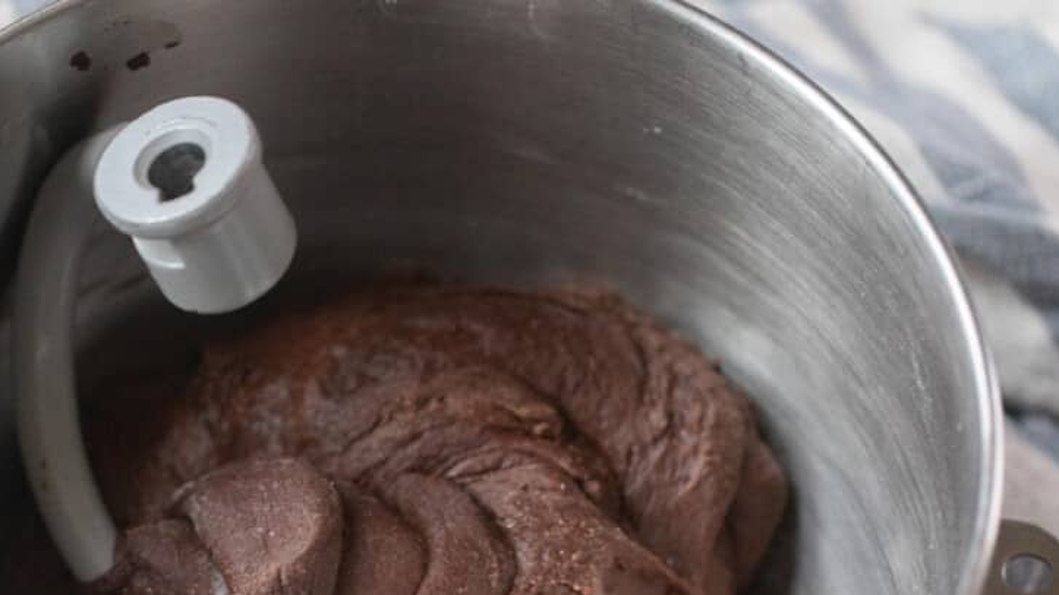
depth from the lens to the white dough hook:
48.7 cm
